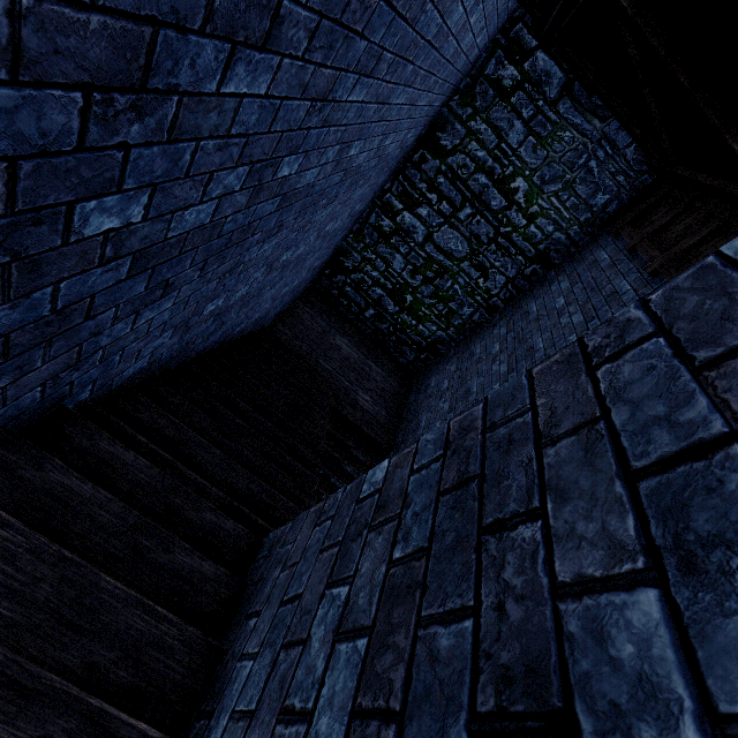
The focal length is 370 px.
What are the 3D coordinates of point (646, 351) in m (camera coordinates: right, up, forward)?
(0.68, 0.04, 0.91)

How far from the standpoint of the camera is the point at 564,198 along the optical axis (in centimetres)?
750

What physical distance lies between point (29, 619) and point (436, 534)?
1.62 meters

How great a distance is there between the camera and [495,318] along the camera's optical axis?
898 centimetres

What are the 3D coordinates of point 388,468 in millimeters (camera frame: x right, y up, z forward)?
(86, -450, 1665)

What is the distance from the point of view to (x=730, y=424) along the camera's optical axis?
641mm

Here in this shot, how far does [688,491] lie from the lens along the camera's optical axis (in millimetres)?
623

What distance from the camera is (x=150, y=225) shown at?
1664 mm

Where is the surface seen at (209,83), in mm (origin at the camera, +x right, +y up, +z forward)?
(-580, 1036, 1340)

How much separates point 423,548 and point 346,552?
1.57ft

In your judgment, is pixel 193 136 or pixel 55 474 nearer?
pixel 193 136

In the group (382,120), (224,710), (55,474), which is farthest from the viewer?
(382,120)

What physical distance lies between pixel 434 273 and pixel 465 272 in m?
0.74

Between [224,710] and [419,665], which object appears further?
[224,710]

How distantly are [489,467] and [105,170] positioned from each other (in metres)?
1.56

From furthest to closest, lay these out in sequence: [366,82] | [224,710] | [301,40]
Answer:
1. [366,82]
2. [301,40]
3. [224,710]

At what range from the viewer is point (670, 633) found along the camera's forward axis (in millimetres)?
520

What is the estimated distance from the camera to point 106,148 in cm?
116

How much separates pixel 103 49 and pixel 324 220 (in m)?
4.41

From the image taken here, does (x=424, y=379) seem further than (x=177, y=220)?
Yes

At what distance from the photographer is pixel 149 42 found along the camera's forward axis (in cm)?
103

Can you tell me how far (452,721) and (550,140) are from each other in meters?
8.75

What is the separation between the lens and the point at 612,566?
639mm
